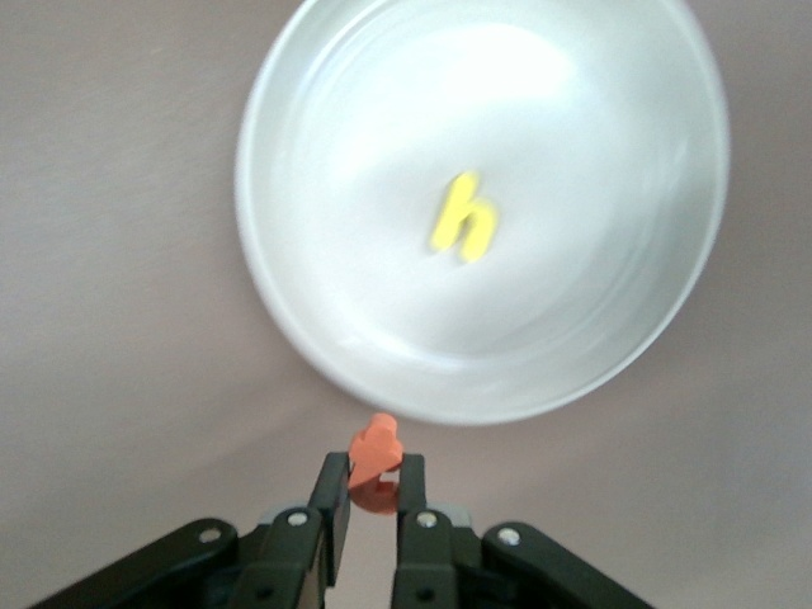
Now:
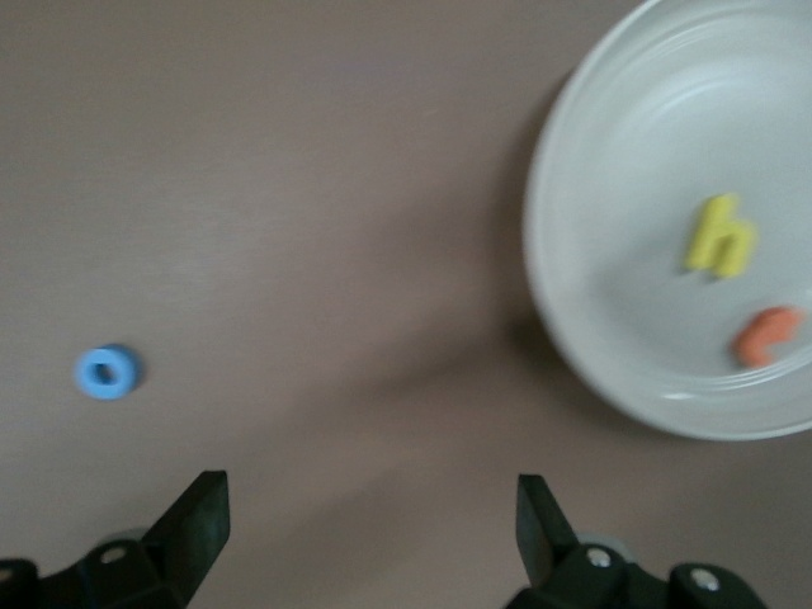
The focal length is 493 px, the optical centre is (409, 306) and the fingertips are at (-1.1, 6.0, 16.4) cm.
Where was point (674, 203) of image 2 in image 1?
[419, 178]
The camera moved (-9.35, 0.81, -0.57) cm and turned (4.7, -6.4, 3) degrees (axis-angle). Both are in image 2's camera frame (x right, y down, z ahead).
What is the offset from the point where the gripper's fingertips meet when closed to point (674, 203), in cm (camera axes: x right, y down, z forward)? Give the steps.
Match in image 1: (419, 178)
Lens distortion: small
Corrected for the turn = (419, 178) rotated by (-4.7, 6.4, -3) degrees = (468, 218)
Shift in x = 468 − 674 = -206 px
Pixels from centre = 468 − 409 = 59 px
Depth = (focal length × move right − pixels from centre × move ahead) ÷ shift = (493 × (-9.35) − 59 × (-0.57)) ÷ (-206) = (-4609.55 − (-33.63)) ÷ (-206) = -4575.92 ÷ (-206) = 22.2 cm
Right of the camera ≈ 12.1 cm
Down from the camera ≈ -4.7 cm
From the fingertips = (right, down, depth) − fingertips = (12.1, -4.7, 22.2) − (-1.1, 6.0, 16.4) = (13.2, -10.7, 5.8) cm
Between the fingers? no
